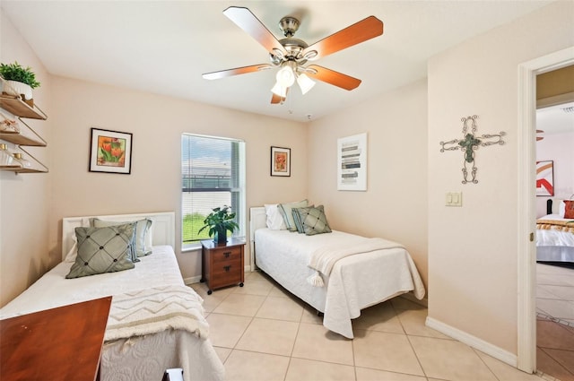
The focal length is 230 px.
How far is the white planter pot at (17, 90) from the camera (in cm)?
132.4
